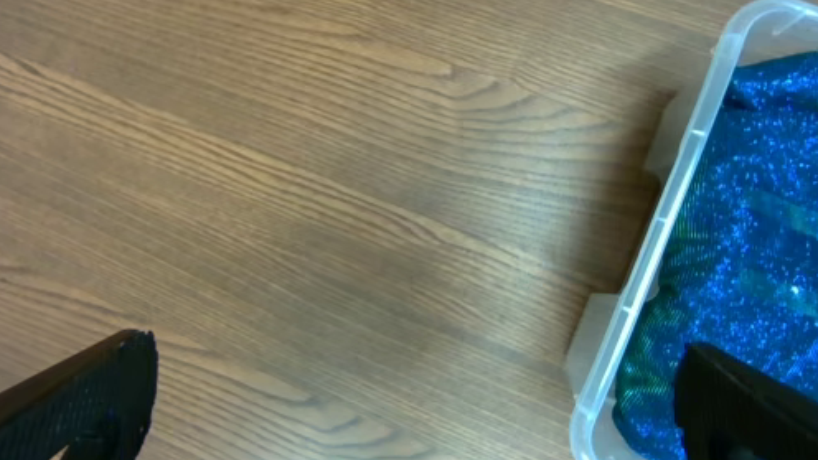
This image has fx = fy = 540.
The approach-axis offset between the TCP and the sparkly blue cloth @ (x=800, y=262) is 16 centimetres.
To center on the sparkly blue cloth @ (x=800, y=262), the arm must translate right.
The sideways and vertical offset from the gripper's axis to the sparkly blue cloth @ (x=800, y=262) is 21 centimetres right and 9 centimetres down.
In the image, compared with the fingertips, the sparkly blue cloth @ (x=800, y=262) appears higher.
